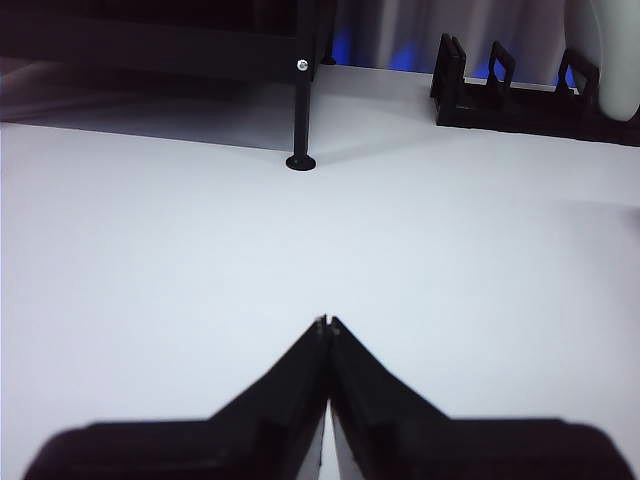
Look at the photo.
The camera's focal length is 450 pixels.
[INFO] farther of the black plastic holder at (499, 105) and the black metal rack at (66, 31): the black plastic holder
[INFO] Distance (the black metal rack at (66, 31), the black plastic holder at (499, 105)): 45 cm
